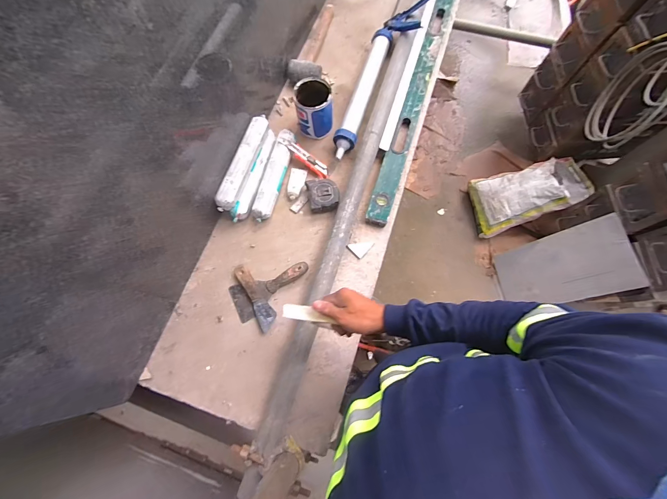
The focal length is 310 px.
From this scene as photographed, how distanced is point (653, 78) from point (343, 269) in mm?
1147

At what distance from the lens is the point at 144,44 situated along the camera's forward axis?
46.3cm

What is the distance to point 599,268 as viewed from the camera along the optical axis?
3.917 ft

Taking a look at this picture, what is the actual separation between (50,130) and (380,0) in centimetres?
113.0

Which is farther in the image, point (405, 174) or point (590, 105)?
point (590, 105)

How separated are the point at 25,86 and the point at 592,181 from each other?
77.39 inches

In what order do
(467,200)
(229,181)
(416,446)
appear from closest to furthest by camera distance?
(416,446), (229,181), (467,200)

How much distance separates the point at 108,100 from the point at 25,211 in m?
0.18

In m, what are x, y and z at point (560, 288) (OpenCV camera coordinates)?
(0.949, 0.161, 1.289)

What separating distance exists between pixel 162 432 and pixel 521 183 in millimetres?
1769

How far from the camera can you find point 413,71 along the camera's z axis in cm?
93.5

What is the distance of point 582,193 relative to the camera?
59.02 inches

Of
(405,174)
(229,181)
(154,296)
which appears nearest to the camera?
(154,296)

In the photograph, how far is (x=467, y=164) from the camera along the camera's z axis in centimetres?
172.2

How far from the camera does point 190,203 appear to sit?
689 millimetres

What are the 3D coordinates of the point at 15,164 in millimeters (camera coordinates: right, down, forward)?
(-363, -97, 352)

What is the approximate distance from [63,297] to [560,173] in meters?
1.86

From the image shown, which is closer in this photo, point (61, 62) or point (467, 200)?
point (61, 62)

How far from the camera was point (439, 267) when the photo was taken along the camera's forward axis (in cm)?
161.7

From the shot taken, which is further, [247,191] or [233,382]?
[247,191]

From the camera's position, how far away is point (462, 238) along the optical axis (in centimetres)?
164.3

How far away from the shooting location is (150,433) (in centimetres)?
105.7

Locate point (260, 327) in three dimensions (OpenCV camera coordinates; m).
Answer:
(-0.171, 0.185, 0.728)
